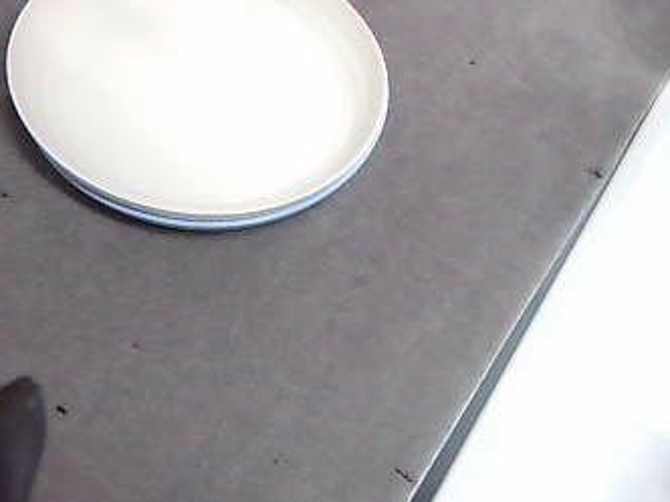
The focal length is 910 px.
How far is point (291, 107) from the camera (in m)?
0.527
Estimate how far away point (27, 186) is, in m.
0.479
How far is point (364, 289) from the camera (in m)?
0.479
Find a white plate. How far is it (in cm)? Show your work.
Pixel: (194, 77)
Edge pixels: (9, 83), (386, 83)
Apparent size = 386 − 9 = 377 px
Physical size ≈ 20.5 cm
Depth = focal length × physical size ÷ apparent size = 910 × 20.5 ÷ 377 = 49.5 cm
